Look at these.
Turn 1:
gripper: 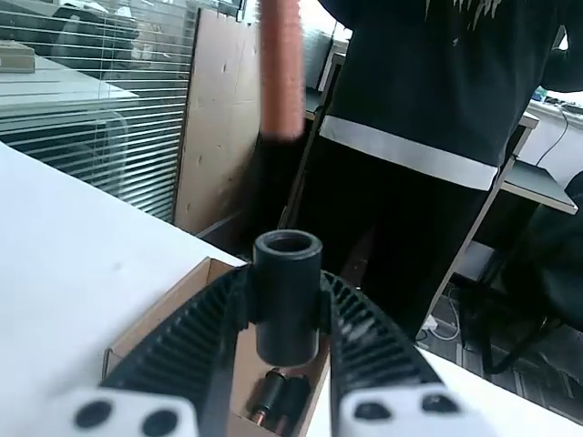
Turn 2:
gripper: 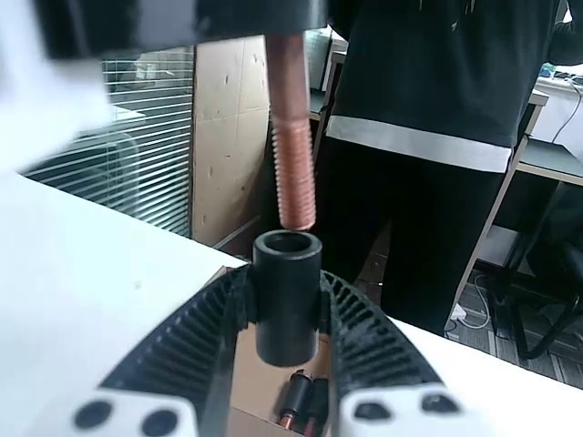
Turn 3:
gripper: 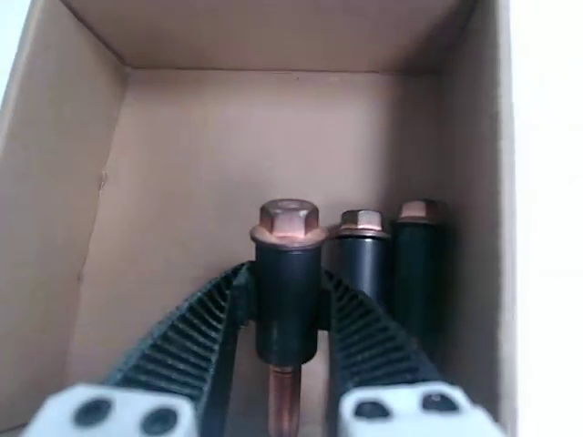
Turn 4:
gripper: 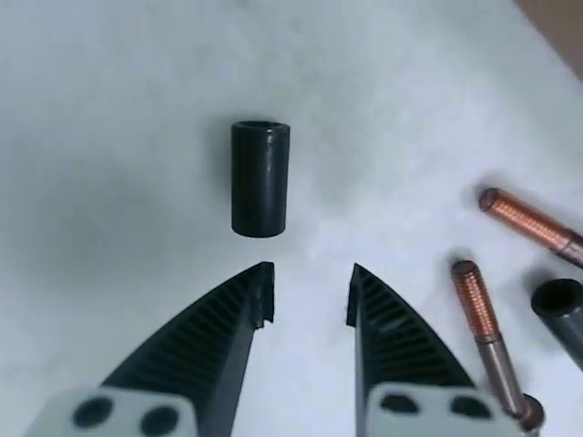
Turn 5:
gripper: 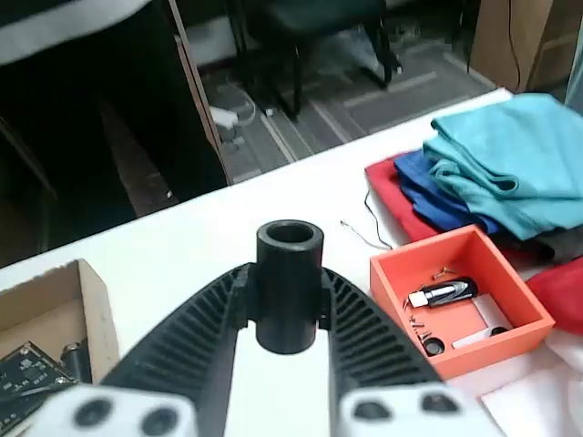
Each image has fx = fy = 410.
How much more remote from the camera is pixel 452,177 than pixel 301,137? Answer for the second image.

My estimate is 75.6 centimetres.

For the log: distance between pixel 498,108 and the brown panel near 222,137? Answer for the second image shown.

~81.4 centimetres

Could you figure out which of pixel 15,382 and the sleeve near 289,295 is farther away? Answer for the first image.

Pixel 15,382 is further away.

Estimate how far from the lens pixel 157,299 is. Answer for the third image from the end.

About 16.8 centimetres from the camera.

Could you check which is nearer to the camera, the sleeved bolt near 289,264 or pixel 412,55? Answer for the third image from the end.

The closer one is the sleeved bolt near 289,264.

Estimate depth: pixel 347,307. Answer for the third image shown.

It's 11.1 centimetres away.

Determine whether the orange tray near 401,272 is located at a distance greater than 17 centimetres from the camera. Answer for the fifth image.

Yes

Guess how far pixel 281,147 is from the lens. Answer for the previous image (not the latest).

I'd estimate 11.9 centimetres.

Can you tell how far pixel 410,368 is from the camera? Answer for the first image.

About 8.9 centimetres from the camera.

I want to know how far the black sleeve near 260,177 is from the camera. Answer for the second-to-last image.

Its depth is about 12.0 centimetres.

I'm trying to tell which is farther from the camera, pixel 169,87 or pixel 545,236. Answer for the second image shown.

Pixel 545,236 is farther.

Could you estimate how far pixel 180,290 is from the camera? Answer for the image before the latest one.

It's about 15.1 centimetres away.

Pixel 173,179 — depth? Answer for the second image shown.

117.9 centimetres, roughly.

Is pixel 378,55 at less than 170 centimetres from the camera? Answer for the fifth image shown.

No

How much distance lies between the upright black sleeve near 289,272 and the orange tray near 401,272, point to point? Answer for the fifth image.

roughly 27.8 centimetres

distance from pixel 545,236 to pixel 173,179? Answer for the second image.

It comes to 160.1 centimetres.

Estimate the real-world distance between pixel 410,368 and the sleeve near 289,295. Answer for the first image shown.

~4.7 centimetres

